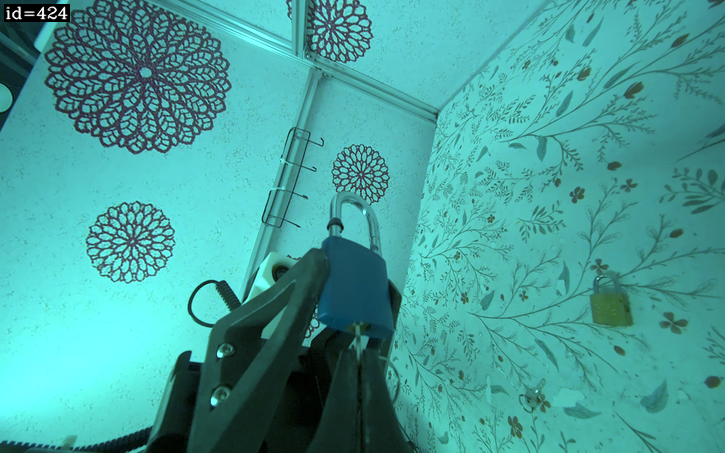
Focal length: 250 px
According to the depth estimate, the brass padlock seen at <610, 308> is 21.9 centimetres from the camera.
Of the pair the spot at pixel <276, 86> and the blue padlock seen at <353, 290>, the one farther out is the spot at pixel <276, 86>.
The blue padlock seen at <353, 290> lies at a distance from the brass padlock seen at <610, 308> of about 25.0 centimetres.
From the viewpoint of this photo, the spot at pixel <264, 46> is 68.8 centimetres away.
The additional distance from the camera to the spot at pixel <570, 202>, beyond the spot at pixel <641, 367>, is 8.9 centimetres.
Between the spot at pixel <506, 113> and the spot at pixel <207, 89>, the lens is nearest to the spot at pixel <506, 113>.
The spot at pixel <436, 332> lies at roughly 46.1 centimetres from the camera.
